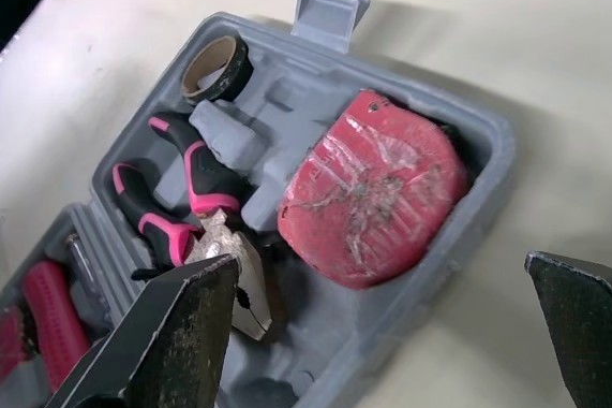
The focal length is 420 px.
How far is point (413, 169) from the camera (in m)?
0.12
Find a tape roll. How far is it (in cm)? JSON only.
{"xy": [218, 74], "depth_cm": 21.2}
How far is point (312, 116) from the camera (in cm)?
16.9
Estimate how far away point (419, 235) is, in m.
0.12
